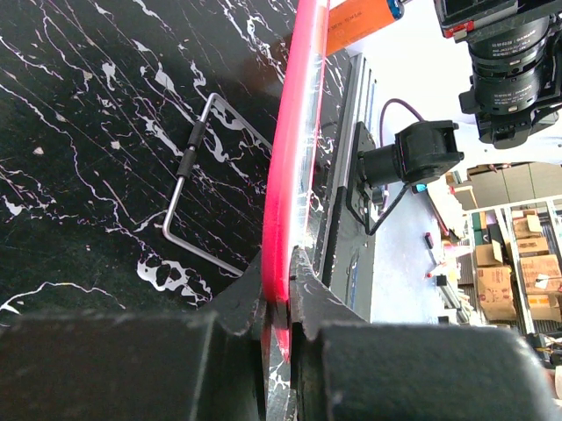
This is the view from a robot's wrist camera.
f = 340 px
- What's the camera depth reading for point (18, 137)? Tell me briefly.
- Roughly 19.1 cm.
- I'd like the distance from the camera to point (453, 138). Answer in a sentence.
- The camera is 48.9 cm from point (453, 138).
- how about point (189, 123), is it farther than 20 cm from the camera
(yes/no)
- yes
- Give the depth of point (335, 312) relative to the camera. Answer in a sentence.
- That's 8.6 cm.
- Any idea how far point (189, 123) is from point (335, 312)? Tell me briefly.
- Approximately 25.3 cm.
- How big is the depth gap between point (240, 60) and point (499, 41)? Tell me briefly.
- Something like 9.7 cm.
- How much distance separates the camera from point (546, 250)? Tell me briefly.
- Depth: 343.9 cm.
